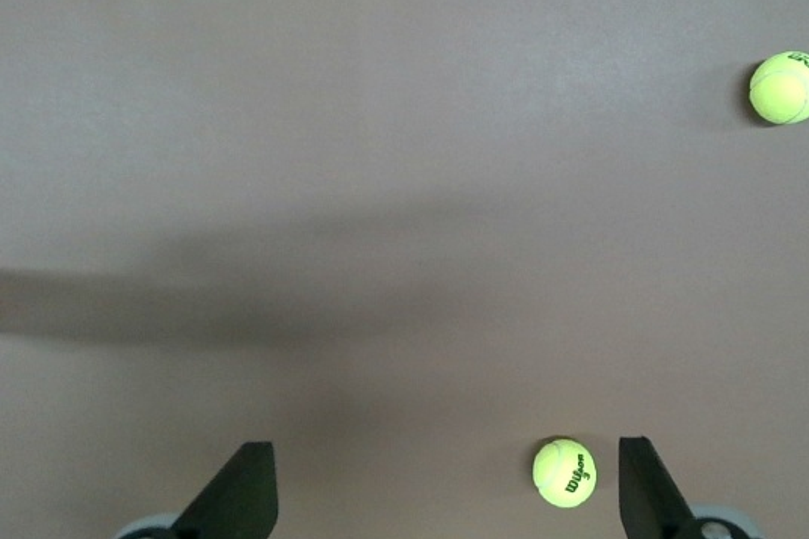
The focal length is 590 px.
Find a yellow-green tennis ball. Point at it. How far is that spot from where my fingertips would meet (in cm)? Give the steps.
Where the fingertips would meet: pixel (448, 447), depth ≈ 16.4 cm
Yellow-green tennis ball: pixel (790, 85), depth ≈ 53.5 cm
Ahead = object depth - fingertip depth = 53.5 - 16.4 = 37.1 cm
Right of the fingertips ≈ 29.1 cm
Down from the fingertips ≈ -19.8 cm
Distance = sqrt(ahead^2 + right^2 + down^2) = sqrt(37.1^2 + 29.1^2 + (-19.8)^2) = 51.1 cm
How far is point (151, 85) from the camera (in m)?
0.595
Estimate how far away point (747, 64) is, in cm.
58.2
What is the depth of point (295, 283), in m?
0.635
